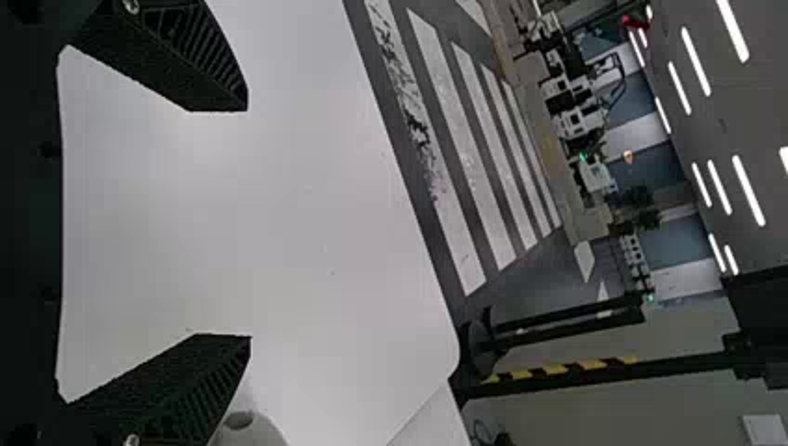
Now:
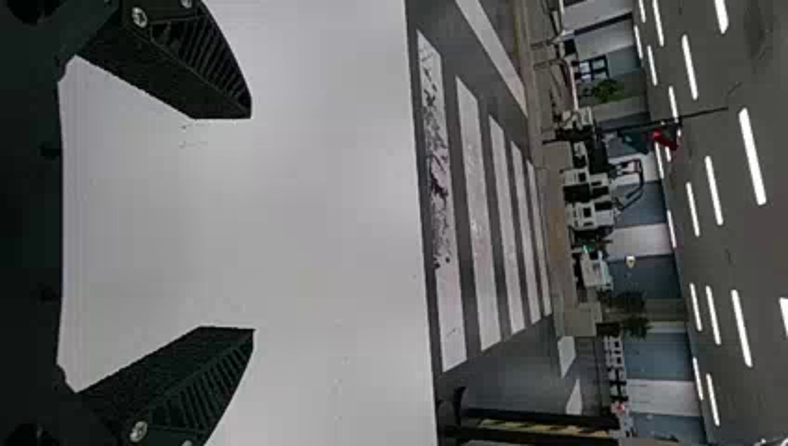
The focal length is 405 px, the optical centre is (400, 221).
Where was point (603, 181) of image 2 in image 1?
[583, 84]
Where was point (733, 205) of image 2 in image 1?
[717, 71]
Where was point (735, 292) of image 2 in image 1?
[736, 158]
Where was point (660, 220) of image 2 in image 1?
[650, 109]
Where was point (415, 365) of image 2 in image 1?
[405, 236]
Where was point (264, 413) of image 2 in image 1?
[250, 263]
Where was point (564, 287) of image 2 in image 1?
[568, 197]
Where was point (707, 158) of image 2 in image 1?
[683, 30]
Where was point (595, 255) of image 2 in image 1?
[592, 159]
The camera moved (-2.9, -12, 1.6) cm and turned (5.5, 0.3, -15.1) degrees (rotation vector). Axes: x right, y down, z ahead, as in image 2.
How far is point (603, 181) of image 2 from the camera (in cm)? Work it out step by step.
Same point in image 1: (583, 84)
Lens distortion: small
Without the rotation = (583, 84) rotated by (-5.5, -0.3, 15.1) degrees = (600, 176)
Shift in y = 176 - 181 = -5 px, too small to triangulate
Estimated depth ≈ 915.2 cm
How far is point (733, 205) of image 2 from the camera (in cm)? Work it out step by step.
Same point in image 1: (717, 71)
Lens distortion: small
Without the rotation = (717, 71) rotated by (-5.5, -0.3, 15.1) degrees = (730, 198)
Shift in y = 198 - 205 = -7 px, too small to triangulate
Estimated depth ≈ 620.4 cm
